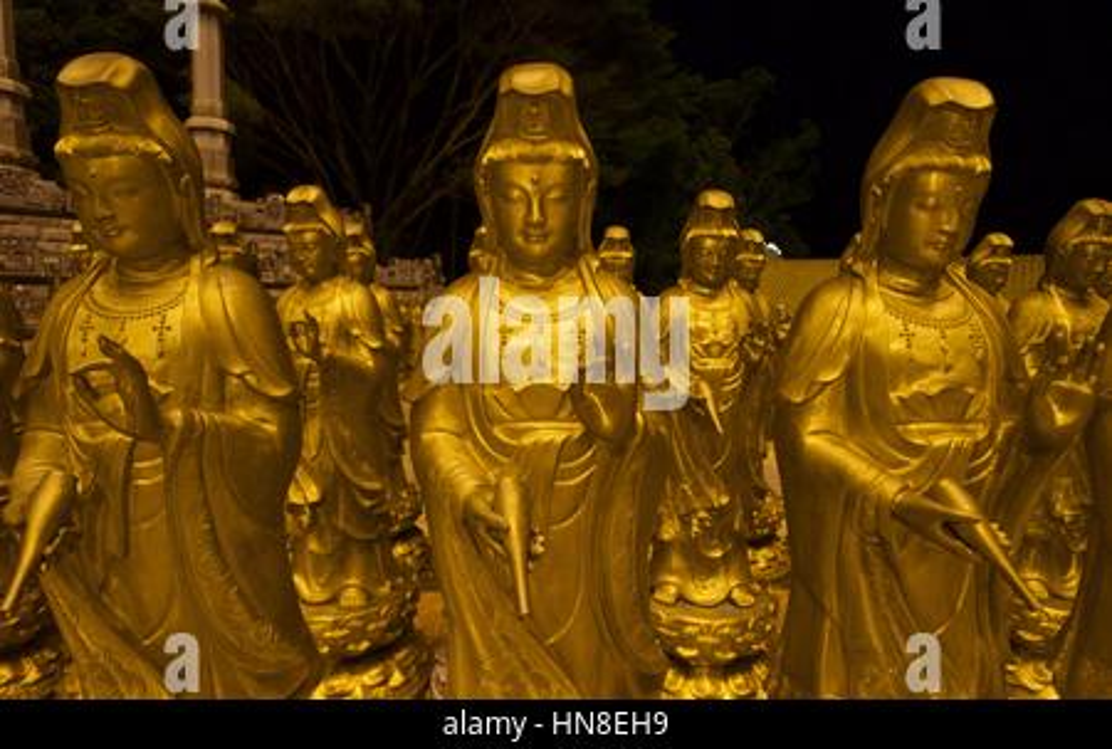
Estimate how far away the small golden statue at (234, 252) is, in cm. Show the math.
Edges: (218, 219), (258, 279)
Real size ≈ 34.1 cm
Size in the image = √((258 − 218)² + (279 − 219)²) = 72 px
Focal length ≈ 800 px
Depth = focal length × real size / size in the image = 800 × 34.1 / 72 = 378.9 cm
